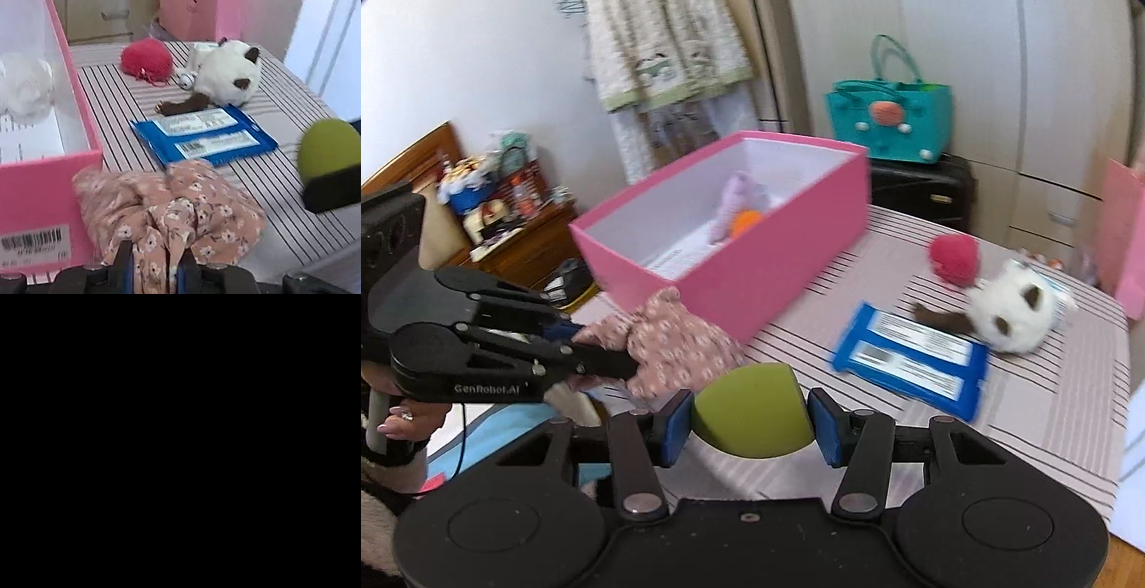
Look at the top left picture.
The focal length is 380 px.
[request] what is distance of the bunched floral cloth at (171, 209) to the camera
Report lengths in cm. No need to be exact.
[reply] ~16cm
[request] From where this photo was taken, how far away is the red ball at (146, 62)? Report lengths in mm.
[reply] ~445mm
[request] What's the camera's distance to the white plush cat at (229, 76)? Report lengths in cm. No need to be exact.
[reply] ~41cm
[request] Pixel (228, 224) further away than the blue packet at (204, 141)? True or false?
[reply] false
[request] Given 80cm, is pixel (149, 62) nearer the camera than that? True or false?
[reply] true
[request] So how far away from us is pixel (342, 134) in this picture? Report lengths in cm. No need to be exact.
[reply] ~19cm
